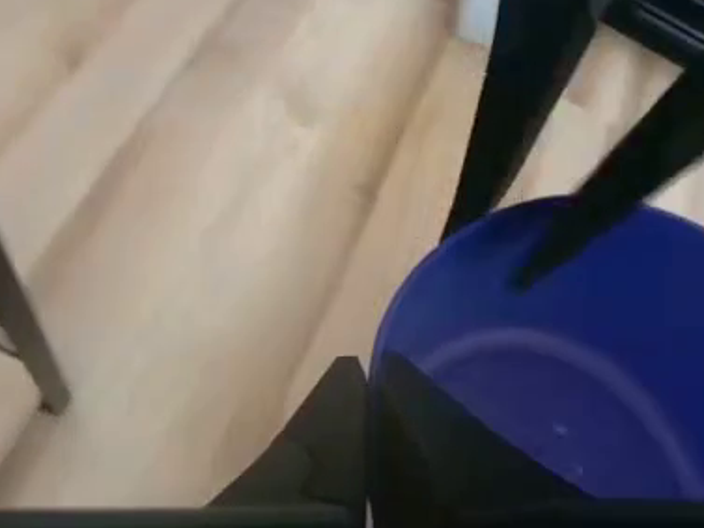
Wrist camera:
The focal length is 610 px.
**Question:** Camera distance of the spot at pixel <385, 374>?
**Answer:** 9.5 centimetres

**Question:** What is the depth value of the spot at pixel <161, 224>?
**Answer:** 31.3 centimetres

**Question:** What's the camera depth reading for the spot at pixel <520, 224>?
**Answer:** 13.5 centimetres

**Question:** How far off is the spot at pixel <353, 99> from whoever took this picture?
**Answer:** 39.1 centimetres

**Question:** Estimate how far from the lens the spot at pixel <53, 301> is.
**Answer:** 27.9 centimetres

**Question:** Which of the spot at pixel <142, 213> and the spot at pixel <499, 467> is at the greater distance from the camera?
**Answer:** the spot at pixel <142, 213>

